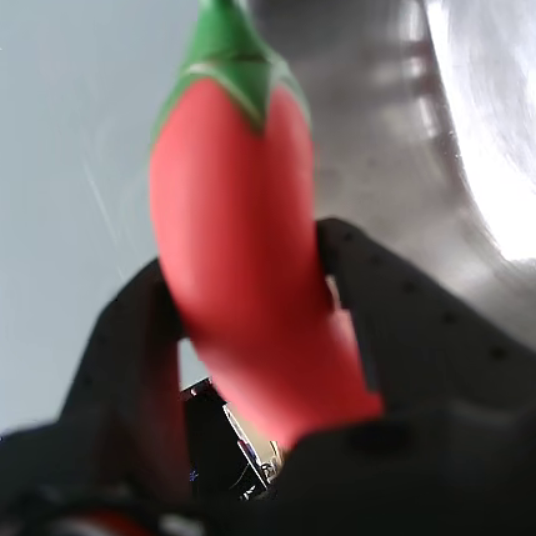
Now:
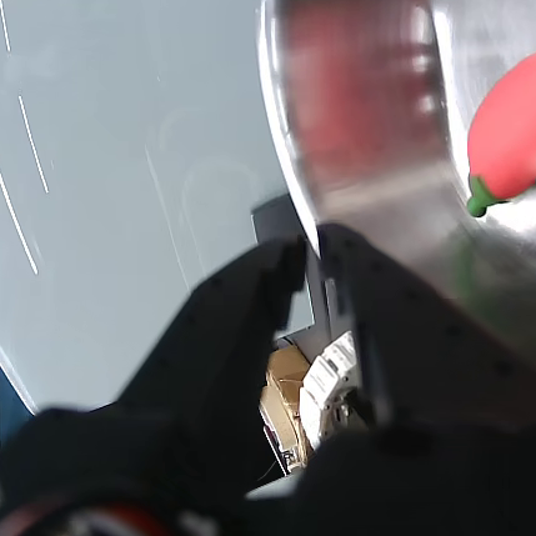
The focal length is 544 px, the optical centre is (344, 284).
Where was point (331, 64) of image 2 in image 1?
[313, 69]
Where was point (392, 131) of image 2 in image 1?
[385, 140]
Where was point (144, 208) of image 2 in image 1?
[96, 230]
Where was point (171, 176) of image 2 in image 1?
[122, 193]
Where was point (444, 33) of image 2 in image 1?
[438, 26]
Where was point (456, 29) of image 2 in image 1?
[454, 21]
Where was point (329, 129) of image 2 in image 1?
[314, 144]
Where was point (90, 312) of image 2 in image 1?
[52, 348]
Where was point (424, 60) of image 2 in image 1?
[415, 57]
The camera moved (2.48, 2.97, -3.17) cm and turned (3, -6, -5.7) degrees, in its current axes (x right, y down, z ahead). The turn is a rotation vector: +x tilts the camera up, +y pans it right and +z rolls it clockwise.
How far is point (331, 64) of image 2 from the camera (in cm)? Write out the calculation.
Match in image 1: (313, 69)
Lens distortion: too large to triangulate
Estimated depth ≈ 25.4 cm
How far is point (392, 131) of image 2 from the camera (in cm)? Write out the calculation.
Match in image 1: (385, 140)
Lens distortion: too large to triangulate
Estimated depth ≈ 27.6 cm
